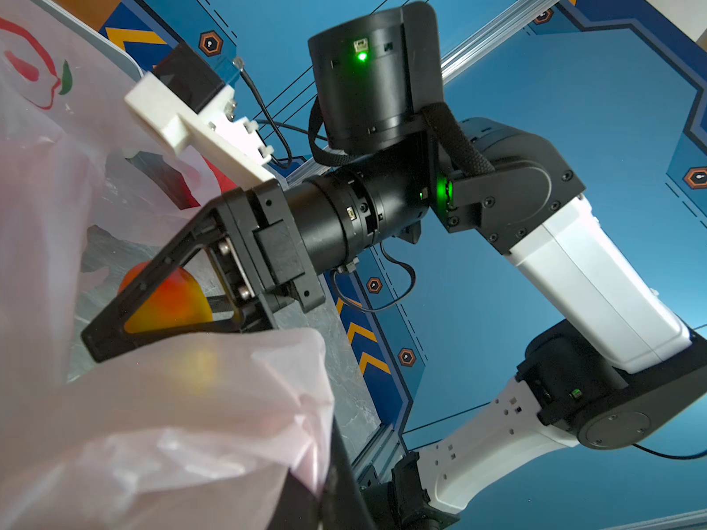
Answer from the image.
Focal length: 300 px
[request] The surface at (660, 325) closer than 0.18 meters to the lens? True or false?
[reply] false
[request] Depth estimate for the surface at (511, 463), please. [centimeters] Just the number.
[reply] 35.7
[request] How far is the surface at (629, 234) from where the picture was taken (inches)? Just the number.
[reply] 26.8
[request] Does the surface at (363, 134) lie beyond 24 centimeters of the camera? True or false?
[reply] false
